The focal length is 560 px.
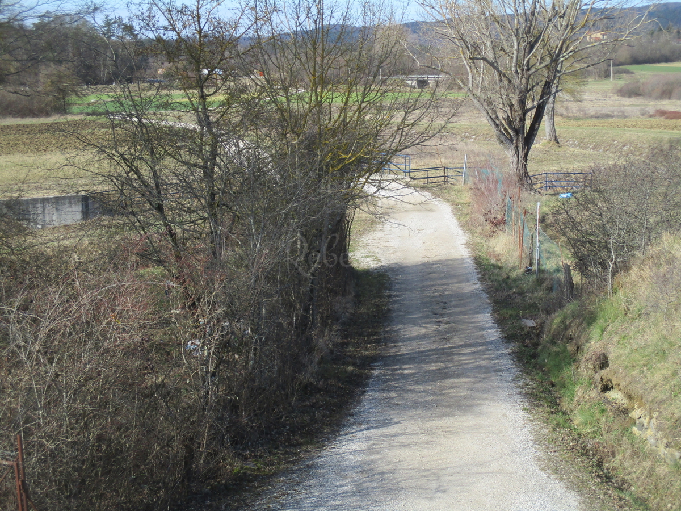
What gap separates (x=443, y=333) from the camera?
456 inches

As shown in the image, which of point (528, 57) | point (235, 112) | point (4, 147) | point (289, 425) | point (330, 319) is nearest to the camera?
point (289, 425)

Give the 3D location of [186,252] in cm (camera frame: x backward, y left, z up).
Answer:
(-761, 211, 3)

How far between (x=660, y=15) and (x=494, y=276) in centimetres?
1742

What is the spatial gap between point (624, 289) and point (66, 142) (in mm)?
22950

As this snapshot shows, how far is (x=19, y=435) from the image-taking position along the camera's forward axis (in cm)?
373

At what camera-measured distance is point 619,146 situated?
4156 centimetres

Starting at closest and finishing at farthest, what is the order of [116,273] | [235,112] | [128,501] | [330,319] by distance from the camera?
1. [128,501]
2. [116,273]
3. [235,112]
4. [330,319]

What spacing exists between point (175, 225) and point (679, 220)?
28.0 ft

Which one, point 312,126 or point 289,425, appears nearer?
point 289,425

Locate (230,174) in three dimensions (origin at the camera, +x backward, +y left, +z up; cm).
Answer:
(-777, 154, 114)

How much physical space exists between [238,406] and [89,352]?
257cm

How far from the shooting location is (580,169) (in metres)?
32.1

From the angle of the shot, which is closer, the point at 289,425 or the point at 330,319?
the point at 289,425

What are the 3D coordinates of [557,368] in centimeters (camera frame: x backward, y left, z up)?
(-933, -363, -190)

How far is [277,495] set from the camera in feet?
20.1

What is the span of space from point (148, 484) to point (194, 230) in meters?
4.19

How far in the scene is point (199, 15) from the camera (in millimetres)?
8969

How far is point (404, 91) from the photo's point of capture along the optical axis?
37.1 feet

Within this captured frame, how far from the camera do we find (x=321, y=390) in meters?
9.08

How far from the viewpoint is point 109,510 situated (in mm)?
4945

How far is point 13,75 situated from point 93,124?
5.17ft
